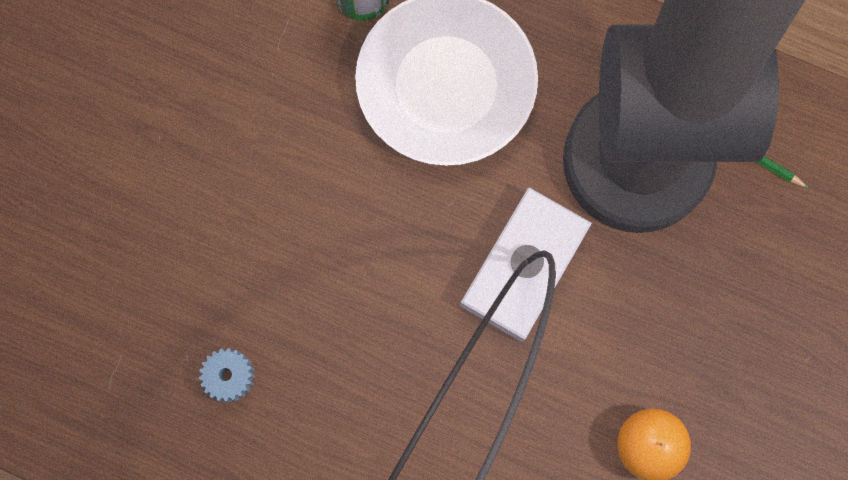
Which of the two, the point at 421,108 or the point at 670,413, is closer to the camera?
the point at 670,413

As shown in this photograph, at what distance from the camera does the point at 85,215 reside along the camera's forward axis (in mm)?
1038

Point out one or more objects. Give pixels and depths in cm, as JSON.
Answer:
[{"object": "gear", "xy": [217, 372], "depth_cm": 98.8}]

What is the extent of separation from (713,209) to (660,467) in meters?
0.254

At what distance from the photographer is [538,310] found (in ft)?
3.254

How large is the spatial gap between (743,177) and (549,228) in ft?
0.651

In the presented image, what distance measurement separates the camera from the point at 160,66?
1.067m

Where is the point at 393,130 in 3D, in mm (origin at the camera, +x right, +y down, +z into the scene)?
(-29, -103, 1038)

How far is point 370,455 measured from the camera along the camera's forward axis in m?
0.994

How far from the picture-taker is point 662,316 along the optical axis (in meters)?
1.019

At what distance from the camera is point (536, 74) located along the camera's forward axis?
1.041 meters

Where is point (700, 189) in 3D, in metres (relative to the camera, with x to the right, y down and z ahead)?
(0.253, -0.046, 1.007)

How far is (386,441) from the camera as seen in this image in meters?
0.997

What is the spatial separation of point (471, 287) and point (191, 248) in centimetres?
26.5

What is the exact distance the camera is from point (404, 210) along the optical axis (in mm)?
1039

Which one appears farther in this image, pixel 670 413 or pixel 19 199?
pixel 19 199

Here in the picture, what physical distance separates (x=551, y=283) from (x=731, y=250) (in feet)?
0.975

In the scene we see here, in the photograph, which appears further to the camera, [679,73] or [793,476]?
[793,476]
